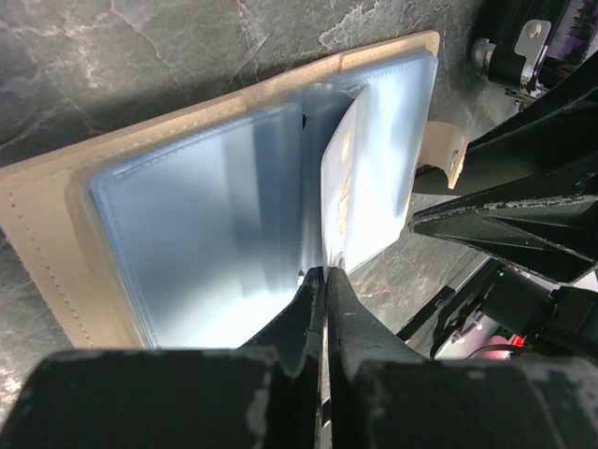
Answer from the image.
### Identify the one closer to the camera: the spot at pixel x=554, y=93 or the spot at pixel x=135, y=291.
The spot at pixel x=135, y=291.

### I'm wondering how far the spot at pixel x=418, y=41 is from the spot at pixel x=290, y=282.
~0.110 metres.

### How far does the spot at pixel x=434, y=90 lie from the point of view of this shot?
~0.184 metres.

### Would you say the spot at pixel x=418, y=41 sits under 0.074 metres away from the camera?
Nope.

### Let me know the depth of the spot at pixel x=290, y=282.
~0.172 metres.

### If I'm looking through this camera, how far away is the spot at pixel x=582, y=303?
~0.375 metres.

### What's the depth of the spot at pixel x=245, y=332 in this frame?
~0.166 metres.

